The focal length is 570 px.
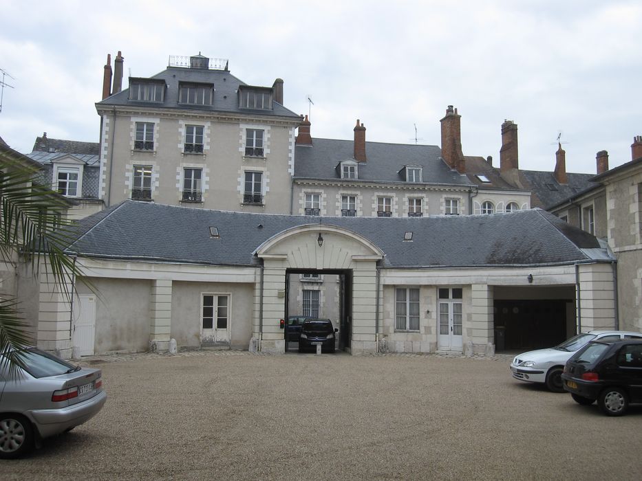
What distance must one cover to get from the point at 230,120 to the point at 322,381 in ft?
70.2

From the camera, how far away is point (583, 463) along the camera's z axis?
7047 millimetres

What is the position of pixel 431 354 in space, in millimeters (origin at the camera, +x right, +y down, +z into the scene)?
(3860, 4017, 20031)

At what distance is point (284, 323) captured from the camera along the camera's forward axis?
20.2m

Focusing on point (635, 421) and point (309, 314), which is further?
point (309, 314)

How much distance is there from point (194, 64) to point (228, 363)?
24729 mm

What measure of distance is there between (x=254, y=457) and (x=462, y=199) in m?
29.5

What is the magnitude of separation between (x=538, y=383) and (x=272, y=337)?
32.0ft

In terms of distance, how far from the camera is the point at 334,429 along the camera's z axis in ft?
28.3

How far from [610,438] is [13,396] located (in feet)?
26.6

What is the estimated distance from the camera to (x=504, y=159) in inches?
1528

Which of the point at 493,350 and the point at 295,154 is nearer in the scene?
the point at 493,350

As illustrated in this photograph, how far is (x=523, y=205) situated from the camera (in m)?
36.2

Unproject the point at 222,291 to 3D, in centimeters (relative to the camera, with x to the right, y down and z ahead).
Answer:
(-351, 183, 2039)

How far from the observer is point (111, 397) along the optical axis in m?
11.0

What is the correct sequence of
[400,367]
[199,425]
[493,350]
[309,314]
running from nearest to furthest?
[199,425] < [400,367] < [493,350] < [309,314]

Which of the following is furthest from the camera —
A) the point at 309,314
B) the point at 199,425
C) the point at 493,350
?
the point at 309,314

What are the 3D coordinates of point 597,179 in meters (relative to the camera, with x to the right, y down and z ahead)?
(8.96, -1.99, 18.50)

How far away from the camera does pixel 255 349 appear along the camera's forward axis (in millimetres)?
20031

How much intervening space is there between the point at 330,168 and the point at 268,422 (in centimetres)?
2653

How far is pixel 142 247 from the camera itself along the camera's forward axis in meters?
19.2

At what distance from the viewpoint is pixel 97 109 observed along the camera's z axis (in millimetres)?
30656

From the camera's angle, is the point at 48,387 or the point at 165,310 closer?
the point at 48,387
